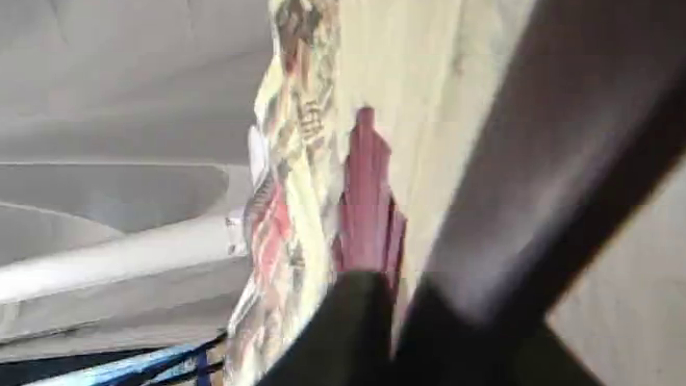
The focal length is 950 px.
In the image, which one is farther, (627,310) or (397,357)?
(627,310)

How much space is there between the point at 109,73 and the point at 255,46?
0.289 metres

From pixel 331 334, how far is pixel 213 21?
1756 mm

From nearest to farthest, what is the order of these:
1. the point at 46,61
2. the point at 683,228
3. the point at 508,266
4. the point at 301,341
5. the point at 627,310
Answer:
the point at 508,266 → the point at 301,341 → the point at 683,228 → the point at 627,310 → the point at 46,61

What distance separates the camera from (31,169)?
221.5 cm

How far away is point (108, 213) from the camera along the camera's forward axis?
2.495 m

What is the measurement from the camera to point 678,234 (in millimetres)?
170

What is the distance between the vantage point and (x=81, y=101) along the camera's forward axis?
1.984 metres

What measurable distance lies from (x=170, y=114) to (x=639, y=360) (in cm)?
196.9

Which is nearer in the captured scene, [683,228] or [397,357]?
[397,357]

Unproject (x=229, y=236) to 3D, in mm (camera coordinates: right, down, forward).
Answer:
(-77, 29, 657)

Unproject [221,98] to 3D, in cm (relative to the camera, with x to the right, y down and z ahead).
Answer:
(-26.5, -20.8, 208.2)

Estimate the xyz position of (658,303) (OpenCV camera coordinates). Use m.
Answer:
(0.063, 0.022, 0.186)

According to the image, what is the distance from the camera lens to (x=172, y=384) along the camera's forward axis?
311.0cm

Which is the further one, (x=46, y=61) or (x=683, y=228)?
(x=46, y=61)

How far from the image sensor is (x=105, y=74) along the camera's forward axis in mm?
1906

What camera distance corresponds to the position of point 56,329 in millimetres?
2999

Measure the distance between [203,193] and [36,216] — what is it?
15.78 inches

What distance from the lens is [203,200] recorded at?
253.8 cm

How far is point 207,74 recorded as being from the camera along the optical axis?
1.980 metres

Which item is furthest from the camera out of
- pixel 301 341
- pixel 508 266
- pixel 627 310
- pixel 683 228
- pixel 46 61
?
pixel 46 61

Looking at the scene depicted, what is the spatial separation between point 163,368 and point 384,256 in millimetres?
3031
